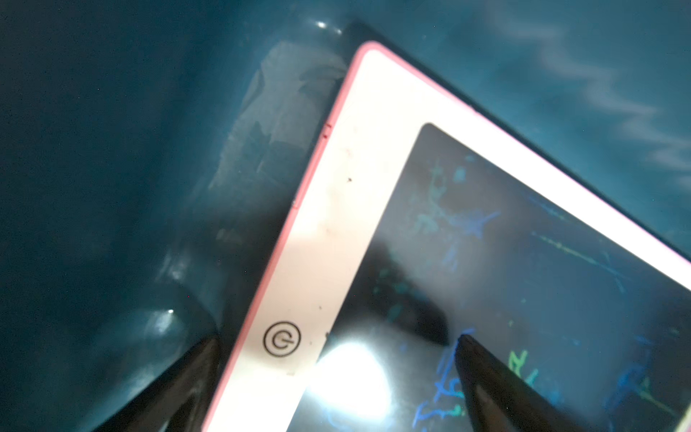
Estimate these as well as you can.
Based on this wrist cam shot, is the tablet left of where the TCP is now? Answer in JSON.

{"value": false}

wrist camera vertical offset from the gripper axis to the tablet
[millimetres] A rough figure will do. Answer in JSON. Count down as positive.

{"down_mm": -35}

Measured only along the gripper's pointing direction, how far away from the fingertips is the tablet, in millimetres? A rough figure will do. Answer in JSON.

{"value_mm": 21}

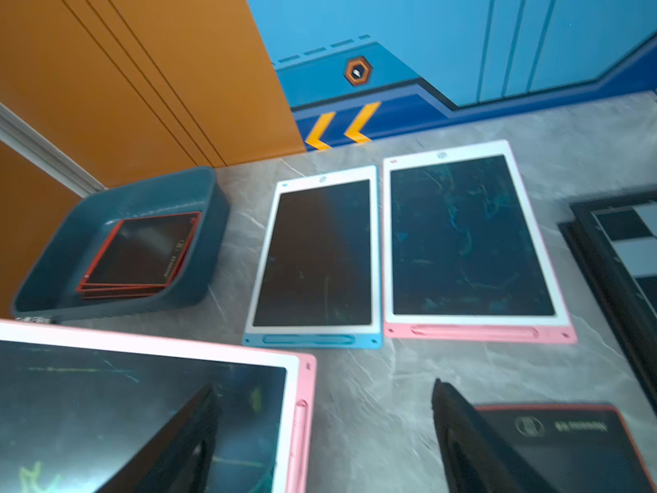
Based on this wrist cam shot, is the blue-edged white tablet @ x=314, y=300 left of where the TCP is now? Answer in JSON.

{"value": true}

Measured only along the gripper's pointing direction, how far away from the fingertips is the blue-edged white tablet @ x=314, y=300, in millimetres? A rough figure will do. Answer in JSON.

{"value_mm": 245}

